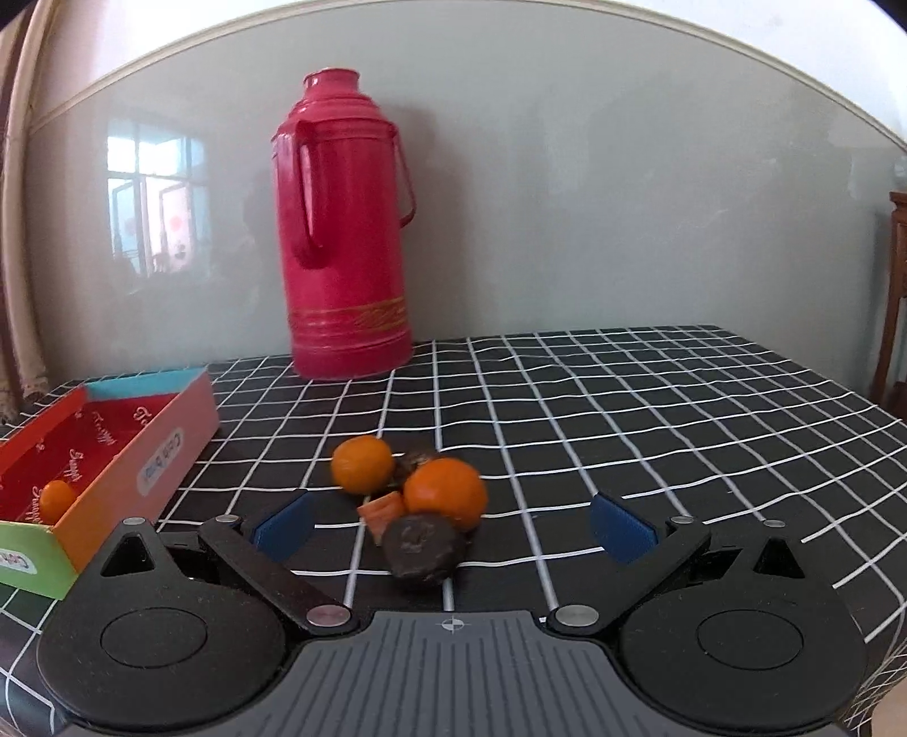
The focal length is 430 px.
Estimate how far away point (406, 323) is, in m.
0.488
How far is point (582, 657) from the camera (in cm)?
4.7
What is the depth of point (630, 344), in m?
0.514
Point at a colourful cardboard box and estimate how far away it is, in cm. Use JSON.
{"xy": [92, 441], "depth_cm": 31.1}
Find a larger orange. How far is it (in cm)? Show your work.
Pixel: (448, 487)
Opposite edges: (408, 477), (487, 504)
Apparent span = sqrt((487 - 408)^2 + (504 - 477)^2) = 83 px
Actual span: about 4.1 cm
Distance = focal length * actual span / apparent span = 430 * 4.1 / 83 = 21.2 cm
